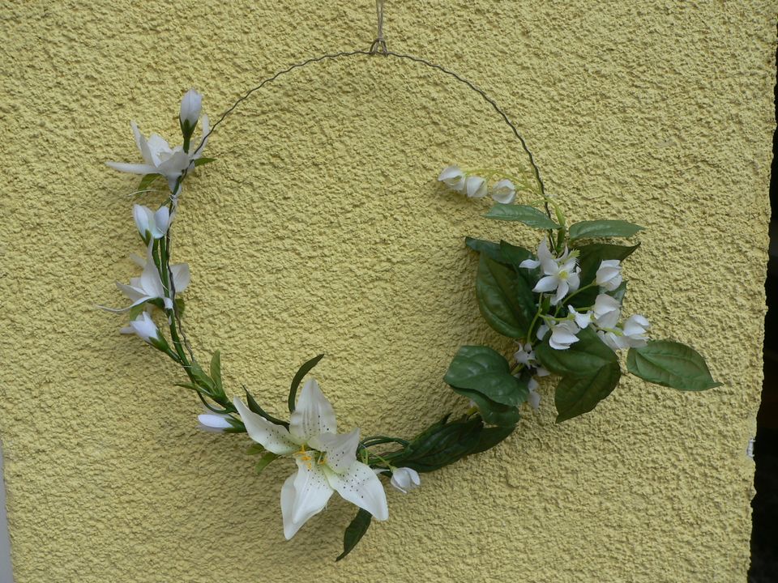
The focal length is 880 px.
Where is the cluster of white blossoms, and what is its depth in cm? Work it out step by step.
Position in the image: (591, 315)
Edge pixels: (526, 260), (643, 346)
Size in the image = sqrt((643 - 526)^2 + (346 - 260)^2) = 145 px
True size: about 10.2 cm
Distance = focal length * true size / size in the image = 880 * 10.2 / 145 = 61.9 cm
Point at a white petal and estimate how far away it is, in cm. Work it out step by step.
Position in the image: (266, 431)
Edge pixels: (232, 403), (292, 452)
Size in the image = sqrt((292 - 232)^2 + (452 - 403)^2) = 77 px
True size: about 5.3 cm
Distance = focal length * true size / size in the image = 880 * 5.3 / 77 = 60.6 cm
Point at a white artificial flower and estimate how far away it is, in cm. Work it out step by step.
Position in the image: (317, 461)
Edge pixels: (236, 397), (377, 519)
Size in the image = sqrt((377 - 236)^2 + (519 - 397)^2) = 186 px
True size: about 12.9 cm
Distance = focal length * true size / size in the image = 880 * 12.9 / 186 = 61.0 cm
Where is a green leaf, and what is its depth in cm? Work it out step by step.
Position in the image: (670, 366)
Edge pixels: (627, 354), (720, 383)
Size in the image = sqrt((720 - 627)^2 + (383 - 354)^2) = 97 px
True size: about 7.1 cm
Distance = focal length * true size / size in the image = 880 * 7.1 / 97 = 64.4 cm
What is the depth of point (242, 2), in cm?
65.2
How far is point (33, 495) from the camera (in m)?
0.668
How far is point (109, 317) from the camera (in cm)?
65.8
